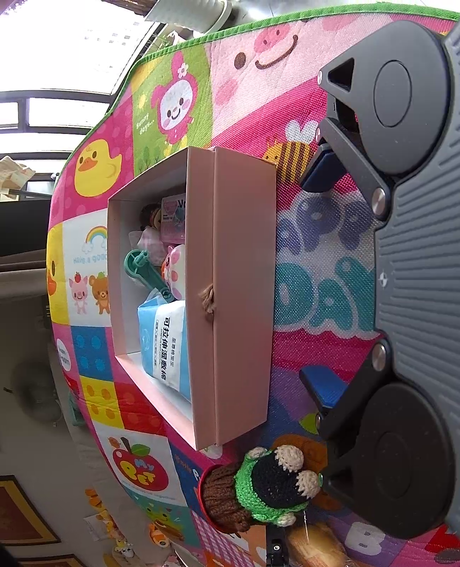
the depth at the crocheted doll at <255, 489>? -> Around 15.4 cm
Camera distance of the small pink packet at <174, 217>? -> Around 23.2 cm
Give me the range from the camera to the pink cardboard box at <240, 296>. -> Around 15.9 cm
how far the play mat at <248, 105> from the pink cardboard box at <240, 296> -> Around 15.7 cm
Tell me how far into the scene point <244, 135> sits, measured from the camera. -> Around 19.0 cm
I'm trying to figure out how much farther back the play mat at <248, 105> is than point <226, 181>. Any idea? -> Around 4.3 cm
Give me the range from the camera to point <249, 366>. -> Around 17.1 cm
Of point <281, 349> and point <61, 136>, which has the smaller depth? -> Point <281, 349>
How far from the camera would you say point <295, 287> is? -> Around 16.7 cm
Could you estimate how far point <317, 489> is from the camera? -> Around 13.8 cm
